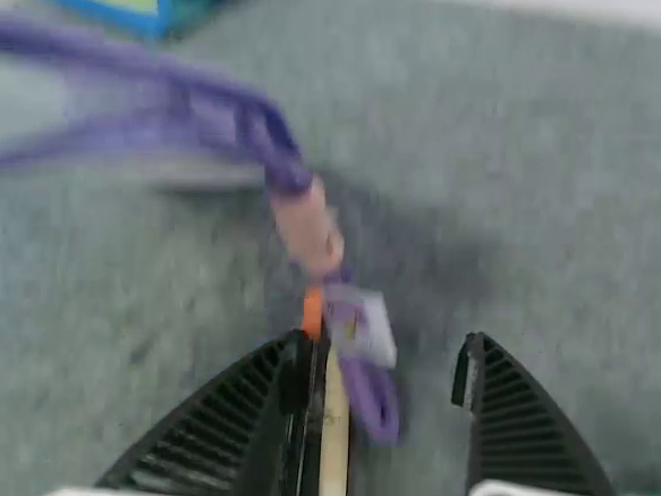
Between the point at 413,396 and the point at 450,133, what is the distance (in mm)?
170

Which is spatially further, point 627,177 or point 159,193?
point 159,193

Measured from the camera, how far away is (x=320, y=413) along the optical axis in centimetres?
21.5

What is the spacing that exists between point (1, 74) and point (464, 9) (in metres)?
0.381

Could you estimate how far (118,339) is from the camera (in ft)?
0.861

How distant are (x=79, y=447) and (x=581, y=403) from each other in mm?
217

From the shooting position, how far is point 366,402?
0.211 metres

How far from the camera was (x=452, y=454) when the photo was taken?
20.5 centimetres

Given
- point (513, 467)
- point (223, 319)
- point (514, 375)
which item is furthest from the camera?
point (223, 319)

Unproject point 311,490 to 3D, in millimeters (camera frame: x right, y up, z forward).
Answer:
(-7, -93, 198)

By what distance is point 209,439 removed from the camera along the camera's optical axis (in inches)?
3.52

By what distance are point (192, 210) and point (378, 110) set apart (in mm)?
136

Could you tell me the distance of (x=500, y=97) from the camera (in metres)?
0.328

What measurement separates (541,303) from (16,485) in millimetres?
248

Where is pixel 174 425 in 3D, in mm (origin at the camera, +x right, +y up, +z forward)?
(-27, -31, 90)

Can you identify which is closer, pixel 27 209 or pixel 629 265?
pixel 629 265

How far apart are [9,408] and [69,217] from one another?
0.118 metres

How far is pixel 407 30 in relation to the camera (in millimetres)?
387

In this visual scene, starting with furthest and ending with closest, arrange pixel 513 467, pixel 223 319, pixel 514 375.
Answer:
1. pixel 223 319
2. pixel 514 375
3. pixel 513 467

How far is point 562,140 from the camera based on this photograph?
0.297 m

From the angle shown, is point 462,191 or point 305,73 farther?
point 305,73

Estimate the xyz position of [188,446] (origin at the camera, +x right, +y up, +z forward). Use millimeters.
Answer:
(-24, -33, 87)

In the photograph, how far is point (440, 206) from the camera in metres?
0.282
